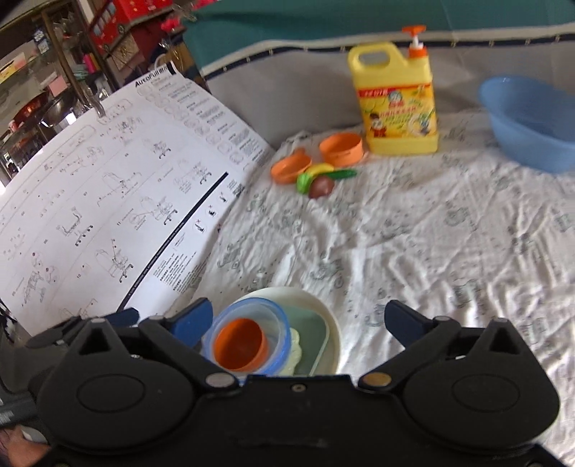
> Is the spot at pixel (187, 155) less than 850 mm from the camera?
yes
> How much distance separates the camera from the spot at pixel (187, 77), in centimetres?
70
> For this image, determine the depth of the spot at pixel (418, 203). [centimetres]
39
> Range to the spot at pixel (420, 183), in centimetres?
41
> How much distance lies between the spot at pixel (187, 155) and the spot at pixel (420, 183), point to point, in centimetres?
52
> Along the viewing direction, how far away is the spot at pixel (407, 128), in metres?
0.44
